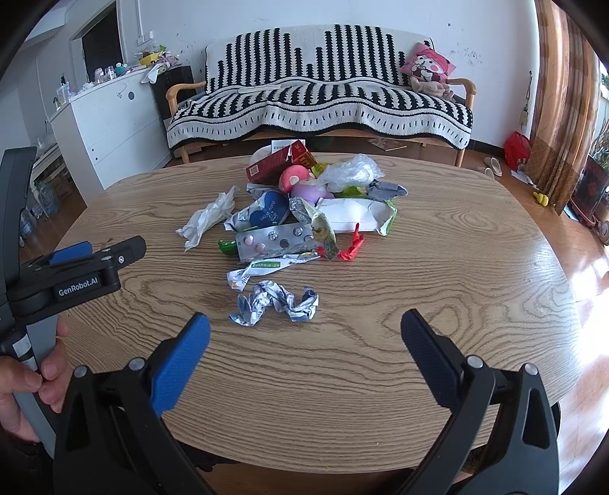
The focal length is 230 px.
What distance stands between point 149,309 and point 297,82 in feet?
4.865

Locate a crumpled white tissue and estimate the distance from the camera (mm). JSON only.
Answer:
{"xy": [209, 217], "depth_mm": 328}

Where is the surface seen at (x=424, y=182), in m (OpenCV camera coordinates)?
(0.233, -0.130, 0.401)

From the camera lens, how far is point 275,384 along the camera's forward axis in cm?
19.2

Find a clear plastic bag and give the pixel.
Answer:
(352, 171)

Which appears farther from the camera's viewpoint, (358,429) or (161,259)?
(161,259)

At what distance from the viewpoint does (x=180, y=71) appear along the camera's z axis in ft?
3.823

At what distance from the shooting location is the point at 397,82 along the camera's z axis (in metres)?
1.144

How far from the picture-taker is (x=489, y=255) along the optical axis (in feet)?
0.889

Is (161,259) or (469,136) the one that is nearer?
(161,259)

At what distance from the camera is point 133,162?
123.8 centimetres

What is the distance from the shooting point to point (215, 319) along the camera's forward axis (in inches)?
9.51

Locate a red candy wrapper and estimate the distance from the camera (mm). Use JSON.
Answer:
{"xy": [352, 249], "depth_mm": 288}

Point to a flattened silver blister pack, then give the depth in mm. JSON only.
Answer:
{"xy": [274, 240], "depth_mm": 273}

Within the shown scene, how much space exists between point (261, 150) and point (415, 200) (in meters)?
0.280

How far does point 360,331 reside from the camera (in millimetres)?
223

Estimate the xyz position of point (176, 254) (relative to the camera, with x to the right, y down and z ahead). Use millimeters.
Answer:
(-194, 7, 314)

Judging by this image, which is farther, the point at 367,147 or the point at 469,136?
the point at 367,147

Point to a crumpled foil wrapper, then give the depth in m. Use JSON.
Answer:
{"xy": [274, 301], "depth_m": 0.227}

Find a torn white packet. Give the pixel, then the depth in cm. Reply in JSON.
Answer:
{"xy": [354, 215], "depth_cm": 29.3}

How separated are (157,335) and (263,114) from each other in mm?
1049

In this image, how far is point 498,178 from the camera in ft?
4.154

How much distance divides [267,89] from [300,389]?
4.376ft
